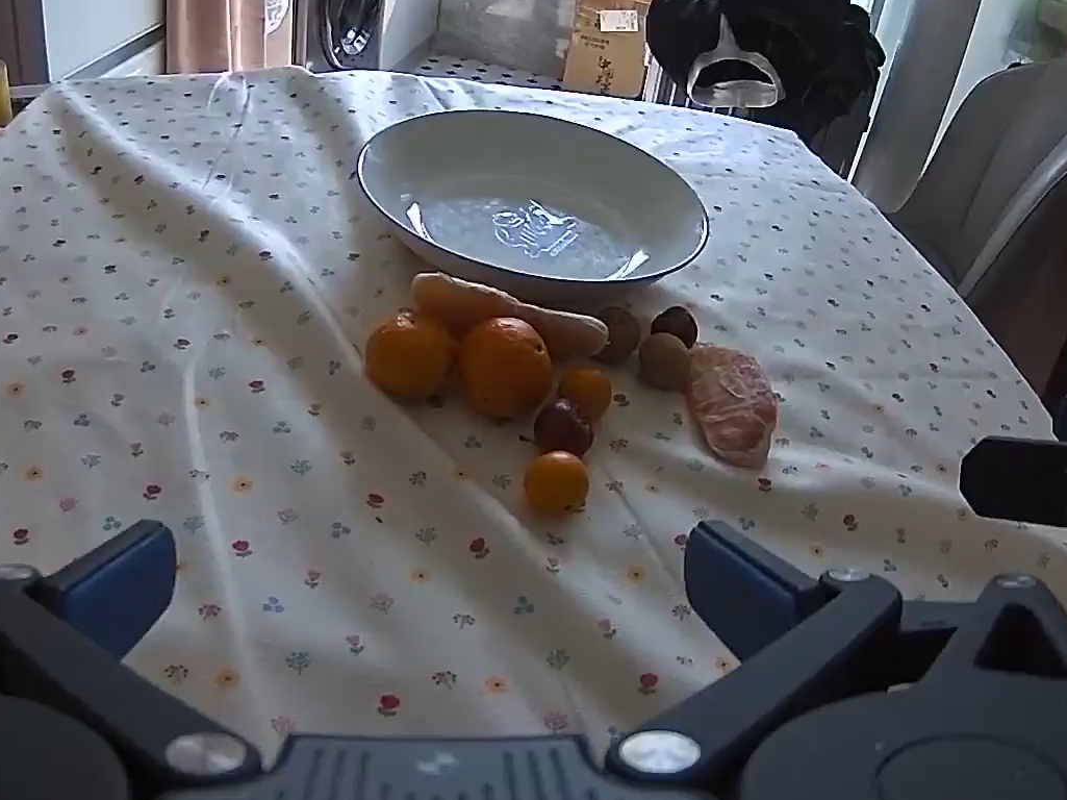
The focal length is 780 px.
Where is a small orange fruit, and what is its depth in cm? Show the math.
Location: (503, 355)
Opposite edges: (505, 317), (505, 418)
Size in the image = 418 - 317 = 101 px
Real size ≈ 4.3 cm
Distance from the camera = focal length × real size / size in the image = 780 × 4.3 / 101 = 33.2 cm
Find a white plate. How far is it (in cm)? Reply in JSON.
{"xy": [532, 204], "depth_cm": 48.6}
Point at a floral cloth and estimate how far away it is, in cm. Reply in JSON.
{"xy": [127, 318], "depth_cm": 36.3}
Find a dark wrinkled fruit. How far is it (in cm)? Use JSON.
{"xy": [560, 426], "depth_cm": 31.6}
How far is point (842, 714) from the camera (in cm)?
5.8
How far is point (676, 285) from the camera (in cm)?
44.4
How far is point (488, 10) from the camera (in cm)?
286.1
